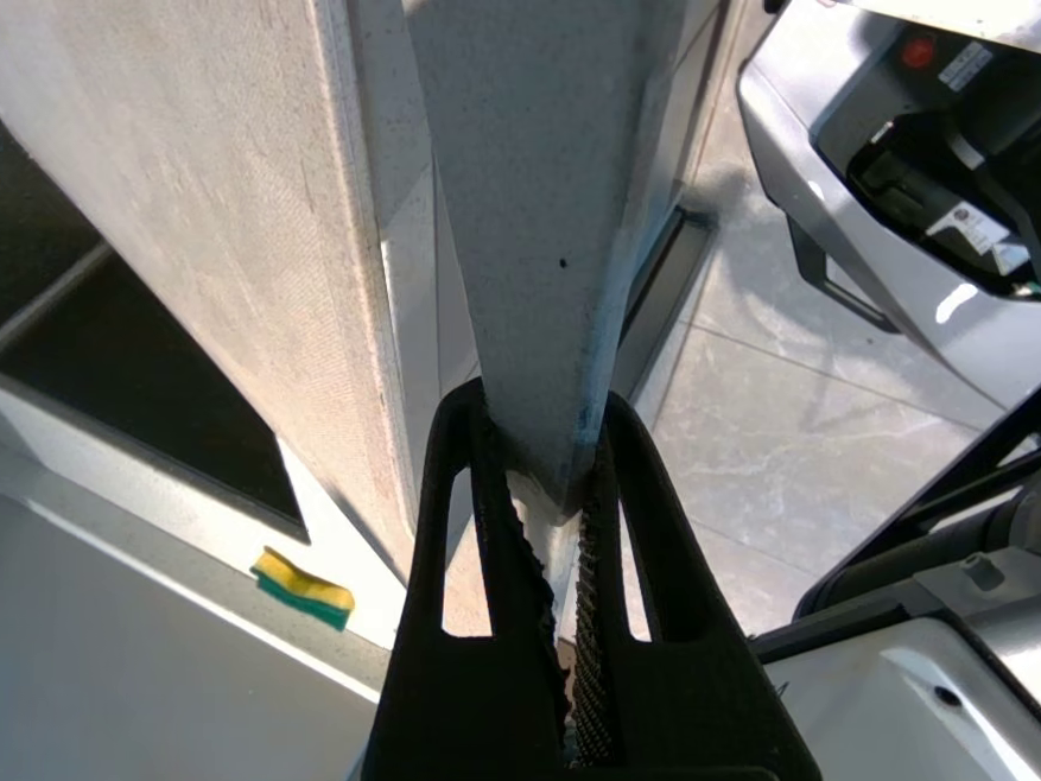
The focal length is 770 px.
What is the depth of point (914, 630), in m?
0.308
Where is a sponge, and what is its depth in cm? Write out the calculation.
Location: (293, 585)
Edge pixels: (254, 564), (349, 613)
Span in pixels = sqrt((349 - 254)^2 + (613 - 564)^2) = 107 px
Physical span: about 9.8 cm
Depth = focal length * physical span / span in pixels = 770 * 9.8 / 107 = 70.5 cm
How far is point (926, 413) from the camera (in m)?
1.373
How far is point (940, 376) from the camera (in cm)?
129.2
